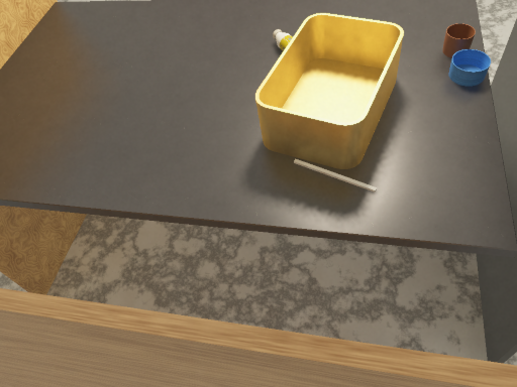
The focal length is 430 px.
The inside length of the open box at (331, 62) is 35.8 cm.
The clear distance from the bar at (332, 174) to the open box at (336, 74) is 0.9 cm.
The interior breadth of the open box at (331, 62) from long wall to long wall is 23.8 cm.
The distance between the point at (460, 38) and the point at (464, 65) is 9.4 cm.
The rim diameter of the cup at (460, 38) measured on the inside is 6.8 cm.
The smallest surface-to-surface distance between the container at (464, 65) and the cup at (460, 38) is 2.3 cm.
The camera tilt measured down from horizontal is 53 degrees.
